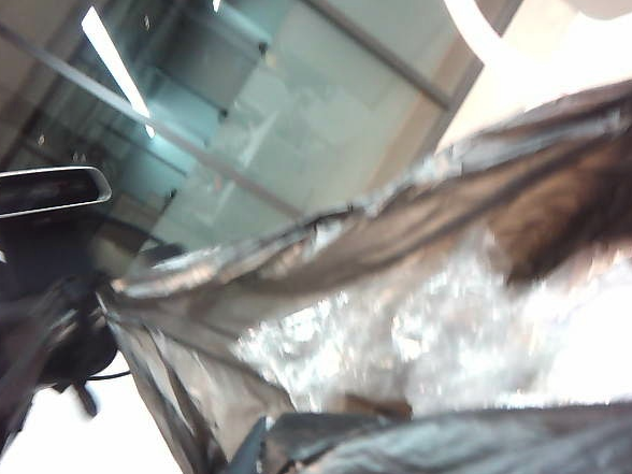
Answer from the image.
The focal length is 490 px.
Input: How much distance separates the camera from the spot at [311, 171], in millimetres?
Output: About 2870 millimetres from the camera.
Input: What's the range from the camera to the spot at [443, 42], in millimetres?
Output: Looks like 2942 millimetres.
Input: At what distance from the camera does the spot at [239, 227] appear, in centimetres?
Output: About 281.2 centimetres.
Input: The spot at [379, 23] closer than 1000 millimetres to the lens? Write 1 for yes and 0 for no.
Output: 0
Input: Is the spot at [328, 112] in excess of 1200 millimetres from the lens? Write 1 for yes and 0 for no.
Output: 1
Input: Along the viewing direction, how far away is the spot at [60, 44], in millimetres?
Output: 2798 millimetres or so.
